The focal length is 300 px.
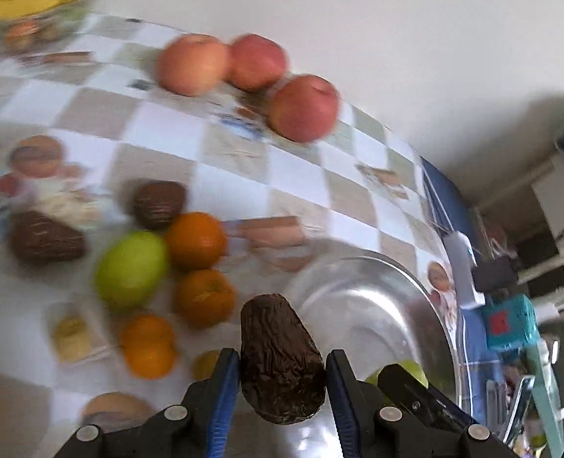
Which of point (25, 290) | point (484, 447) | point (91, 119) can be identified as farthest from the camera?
point (91, 119)

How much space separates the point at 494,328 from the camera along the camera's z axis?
387 millimetres

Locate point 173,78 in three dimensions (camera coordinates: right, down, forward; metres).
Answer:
(-0.103, -0.151, 0.254)

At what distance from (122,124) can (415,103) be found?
1.479 ft

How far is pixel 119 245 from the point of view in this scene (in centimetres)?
15.1

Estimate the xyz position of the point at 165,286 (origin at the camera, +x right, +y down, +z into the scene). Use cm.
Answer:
(-7.8, 3.7, 18.7)

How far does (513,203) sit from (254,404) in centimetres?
76.4

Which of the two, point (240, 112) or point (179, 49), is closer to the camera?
point (179, 49)

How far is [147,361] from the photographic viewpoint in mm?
135

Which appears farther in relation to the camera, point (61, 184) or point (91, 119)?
point (91, 119)

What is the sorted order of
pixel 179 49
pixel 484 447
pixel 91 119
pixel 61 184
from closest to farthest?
pixel 484 447 < pixel 61 184 < pixel 91 119 < pixel 179 49

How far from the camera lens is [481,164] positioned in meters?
0.552

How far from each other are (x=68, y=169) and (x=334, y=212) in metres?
0.242

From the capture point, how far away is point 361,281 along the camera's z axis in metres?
0.265

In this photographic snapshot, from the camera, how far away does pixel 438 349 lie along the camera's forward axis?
27.2 centimetres

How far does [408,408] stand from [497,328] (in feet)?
1.295

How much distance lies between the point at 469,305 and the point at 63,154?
20.33 inches

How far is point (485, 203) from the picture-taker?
60.2 cm

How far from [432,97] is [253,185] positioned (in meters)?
0.391

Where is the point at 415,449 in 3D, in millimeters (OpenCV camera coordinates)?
(33, 52, 53)

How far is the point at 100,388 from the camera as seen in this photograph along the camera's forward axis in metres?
0.133

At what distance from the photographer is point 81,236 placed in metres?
0.157
